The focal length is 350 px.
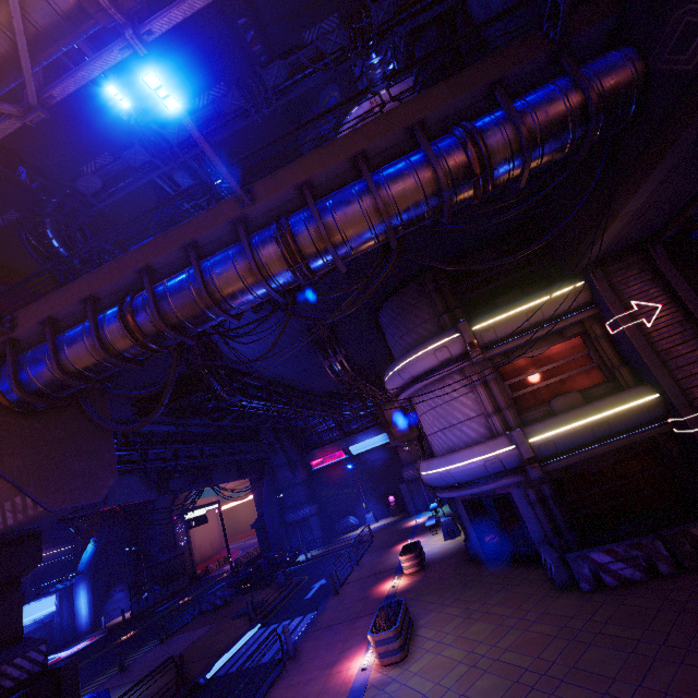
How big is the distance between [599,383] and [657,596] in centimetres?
707

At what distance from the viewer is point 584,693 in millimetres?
6859

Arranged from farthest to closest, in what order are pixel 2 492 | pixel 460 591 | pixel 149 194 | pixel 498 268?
pixel 149 194 > pixel 498 268 > pixel 460 591 > pixel 2 492

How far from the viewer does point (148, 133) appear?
15.2 m

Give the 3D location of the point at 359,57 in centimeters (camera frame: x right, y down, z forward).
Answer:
(45, -1272, 1522)

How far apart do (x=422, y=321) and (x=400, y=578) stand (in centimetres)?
1239

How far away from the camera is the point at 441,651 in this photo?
9.91m

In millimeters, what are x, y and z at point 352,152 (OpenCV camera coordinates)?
(93, -4821, 8547)

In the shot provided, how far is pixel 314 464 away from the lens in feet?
125

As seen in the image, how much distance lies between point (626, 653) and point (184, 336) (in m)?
12.9

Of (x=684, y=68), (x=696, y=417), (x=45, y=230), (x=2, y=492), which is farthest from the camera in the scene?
(x=45, y=230)

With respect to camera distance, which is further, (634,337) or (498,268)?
(498,268)

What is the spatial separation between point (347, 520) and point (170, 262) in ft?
106

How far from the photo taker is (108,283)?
9711 millimetres

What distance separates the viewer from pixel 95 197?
1739cm

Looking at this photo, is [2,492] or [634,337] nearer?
[2,492]

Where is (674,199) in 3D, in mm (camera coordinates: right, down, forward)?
(9467, -4361, 10148)

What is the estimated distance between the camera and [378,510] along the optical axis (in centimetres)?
3597

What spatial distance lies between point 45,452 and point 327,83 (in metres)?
59.6

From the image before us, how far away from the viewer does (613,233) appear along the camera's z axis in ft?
35.7

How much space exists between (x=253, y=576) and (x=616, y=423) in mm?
27215

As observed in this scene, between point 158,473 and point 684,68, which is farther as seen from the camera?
point 158,473

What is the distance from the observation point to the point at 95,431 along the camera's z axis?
12.9 m
